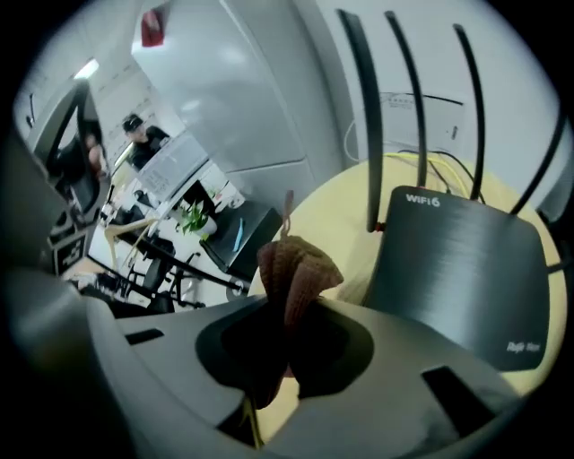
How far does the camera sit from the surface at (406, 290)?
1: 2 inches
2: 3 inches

2

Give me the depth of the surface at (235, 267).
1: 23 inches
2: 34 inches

1

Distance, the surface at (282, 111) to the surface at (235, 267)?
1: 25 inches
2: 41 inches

1

